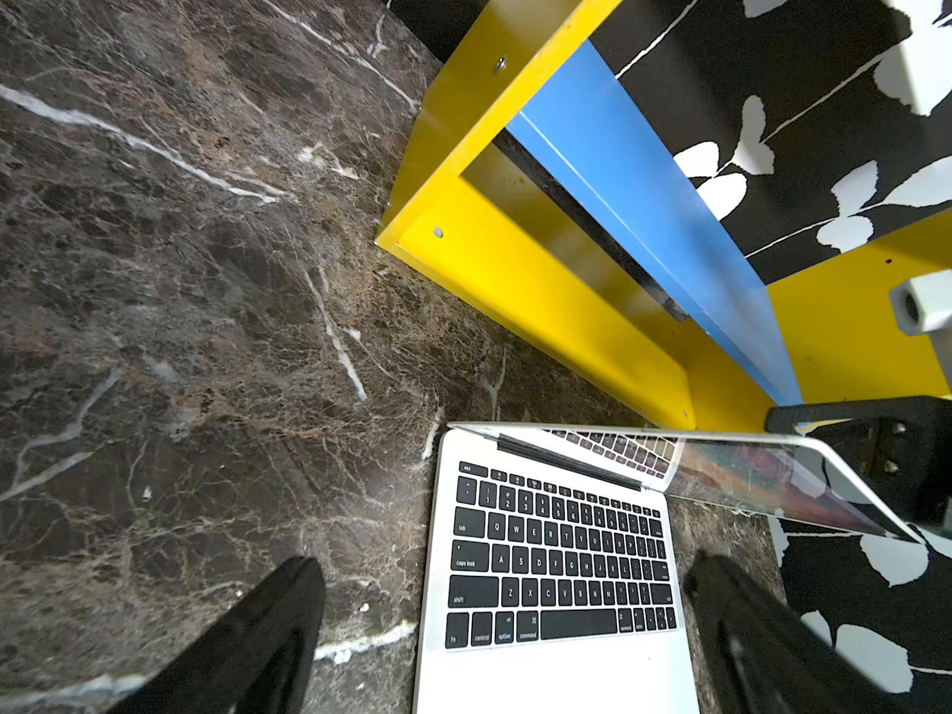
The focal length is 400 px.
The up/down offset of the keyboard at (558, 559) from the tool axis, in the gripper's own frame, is 19.1 cm down.
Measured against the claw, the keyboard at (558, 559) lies right.
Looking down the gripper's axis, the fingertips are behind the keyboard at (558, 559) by 14.7 cm.
